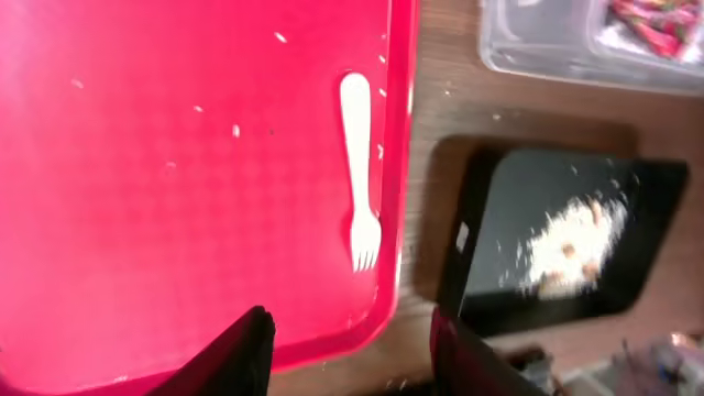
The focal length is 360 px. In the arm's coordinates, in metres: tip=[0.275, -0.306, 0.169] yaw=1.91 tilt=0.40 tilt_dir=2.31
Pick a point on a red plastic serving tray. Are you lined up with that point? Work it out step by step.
Red plastic serving tray: at (177, 196)
Where the gripper would land: (259, 176)
Error right in the image ≈ -0.054 m
Error up in the image ≈ -0.009 m
Image right, in the arm's axes = (cos(yaw), sin(yaw)) = (cos(1.91), sin(1.91)) = (-0.333, 0.943)
Image up, in the arm's axes = (-sin(yaw), cos(yaw)) = (-0.943, -0.333)
Move = error right × image right + error up × image up = -0.054 × (-0.333, 0.943) + (-0.009) × (-0.943, -0.333) = (0.026, -0.048) m
Goal = tip + move = (0.275, -0.306) + (0.026, -0.048) = (0.301, -0.354) m
Distance to move = √(0.026² + (-0.048)²) = 0.055 m
Lined up (within 0.02 m)? 0.055 ≥ 0.02, so no
